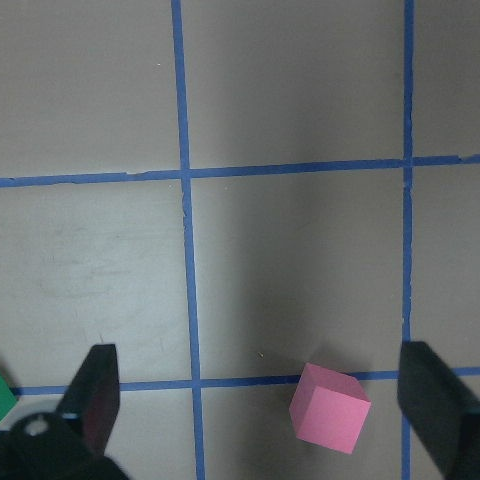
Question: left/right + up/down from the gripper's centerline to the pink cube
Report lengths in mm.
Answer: Shift 89mm to the right and 190mm down.

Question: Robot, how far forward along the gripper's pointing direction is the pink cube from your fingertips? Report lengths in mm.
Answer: Something like 279mm.

